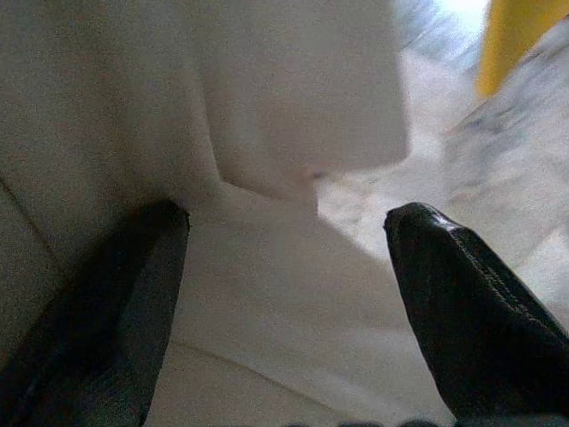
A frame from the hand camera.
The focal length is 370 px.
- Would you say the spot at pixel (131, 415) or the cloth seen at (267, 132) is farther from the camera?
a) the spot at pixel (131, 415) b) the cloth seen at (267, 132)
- b
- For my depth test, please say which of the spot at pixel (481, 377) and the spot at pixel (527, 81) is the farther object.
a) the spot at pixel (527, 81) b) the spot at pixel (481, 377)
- a
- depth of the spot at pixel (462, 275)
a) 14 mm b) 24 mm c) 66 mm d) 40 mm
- c
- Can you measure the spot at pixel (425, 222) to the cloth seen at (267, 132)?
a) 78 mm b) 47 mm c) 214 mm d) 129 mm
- b
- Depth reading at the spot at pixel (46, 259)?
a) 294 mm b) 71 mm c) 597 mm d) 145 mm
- b
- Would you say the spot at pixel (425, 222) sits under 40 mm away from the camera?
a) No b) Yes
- a
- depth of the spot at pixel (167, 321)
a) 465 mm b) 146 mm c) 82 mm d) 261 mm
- c
